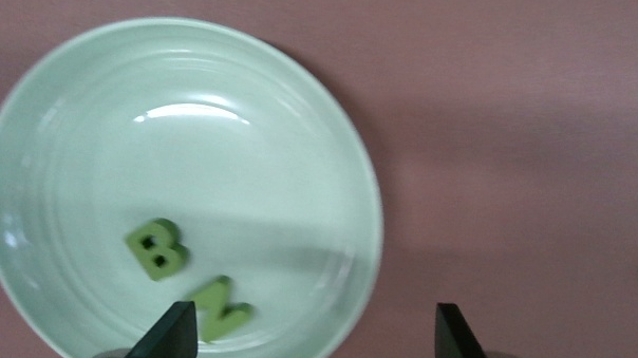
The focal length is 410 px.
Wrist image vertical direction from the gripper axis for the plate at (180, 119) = up
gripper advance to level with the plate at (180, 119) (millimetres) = 58
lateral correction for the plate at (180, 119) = left
